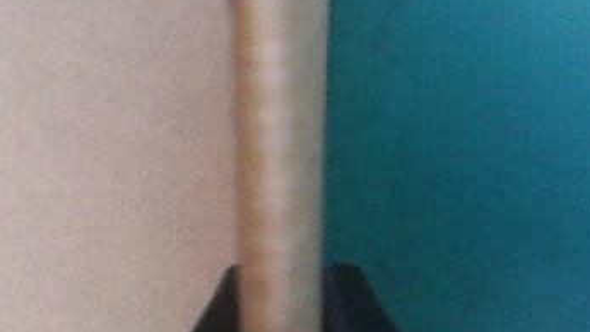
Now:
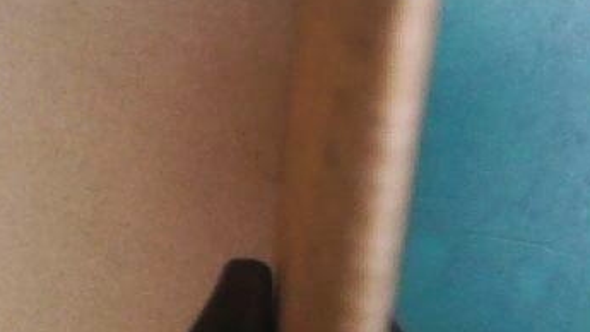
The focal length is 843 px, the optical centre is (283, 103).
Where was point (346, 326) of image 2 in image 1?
moved
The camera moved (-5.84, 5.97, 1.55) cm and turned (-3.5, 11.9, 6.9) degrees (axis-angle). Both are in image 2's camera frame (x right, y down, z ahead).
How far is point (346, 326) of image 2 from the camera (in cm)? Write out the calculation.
Same point in image 1: it moved, so can't triangulate
Depth by eye ~ 7.9 cm
